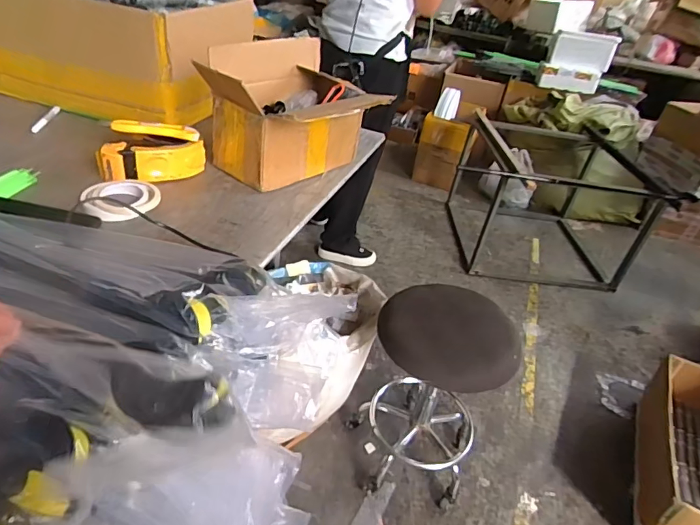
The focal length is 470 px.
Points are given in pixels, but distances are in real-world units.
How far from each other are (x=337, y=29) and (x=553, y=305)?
123.1 cm

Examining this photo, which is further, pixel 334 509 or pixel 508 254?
pixel 508 254

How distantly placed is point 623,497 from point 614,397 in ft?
1.092

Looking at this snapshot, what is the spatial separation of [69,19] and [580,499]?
1.533 m

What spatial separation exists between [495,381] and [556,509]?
459 millimetres

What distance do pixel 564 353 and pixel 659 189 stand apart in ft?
3.615

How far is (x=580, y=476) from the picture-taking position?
3.977ft

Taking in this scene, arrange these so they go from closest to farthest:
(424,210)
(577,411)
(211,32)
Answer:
(211,32) → (577,411) → (424,210)

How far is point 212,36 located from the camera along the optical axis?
908 millimetres

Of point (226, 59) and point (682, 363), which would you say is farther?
point (682, 363)

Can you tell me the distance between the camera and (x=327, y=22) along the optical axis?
150.3 centimetres

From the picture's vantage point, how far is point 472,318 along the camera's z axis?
3.372 feet

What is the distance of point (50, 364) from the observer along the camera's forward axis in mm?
242

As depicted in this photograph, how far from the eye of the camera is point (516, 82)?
8.231 ft

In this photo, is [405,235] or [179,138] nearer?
[179,138]

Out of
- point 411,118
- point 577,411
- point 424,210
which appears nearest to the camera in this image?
point 577,411

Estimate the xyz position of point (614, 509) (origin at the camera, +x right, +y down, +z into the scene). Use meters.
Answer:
(0.625, 0.585, 1.103)

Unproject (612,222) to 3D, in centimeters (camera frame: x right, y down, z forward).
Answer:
(118.4, -17.8, 210.4)

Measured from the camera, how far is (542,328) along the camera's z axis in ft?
5.486

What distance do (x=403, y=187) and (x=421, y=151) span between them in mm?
210

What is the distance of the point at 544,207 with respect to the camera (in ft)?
7.232

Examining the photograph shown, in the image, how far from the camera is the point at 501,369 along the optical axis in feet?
3.135

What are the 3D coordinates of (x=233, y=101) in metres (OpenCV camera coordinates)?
(-0.184, -0.254, 0.737)
